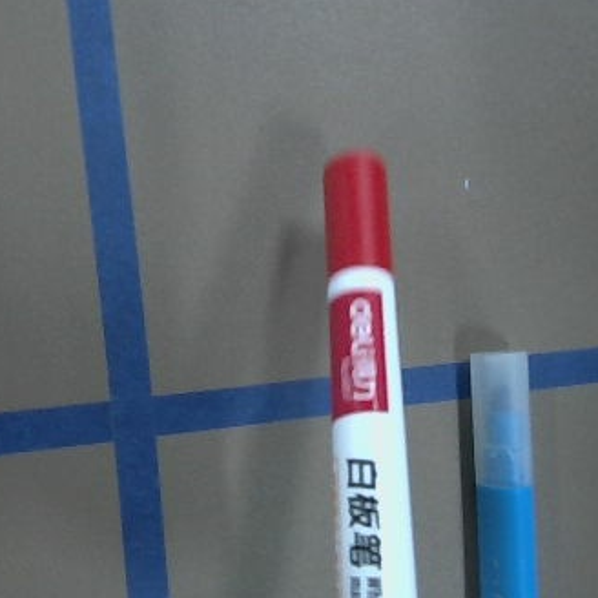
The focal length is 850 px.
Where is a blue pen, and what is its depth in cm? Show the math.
Position in the image: (500, 394)
Edge pixels: (479, 552), (534, 549)
Size in pixels = √((534 − 479)² + (552 − 549)²) = 55 px
Physical size ≈ 1.4 cm
Distance from the camera = focal length × physical size / size in pixels = 850 × 1.4 / 55 = 21.6 cm
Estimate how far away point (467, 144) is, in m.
0.231
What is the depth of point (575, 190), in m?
0.239
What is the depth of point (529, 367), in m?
0.235
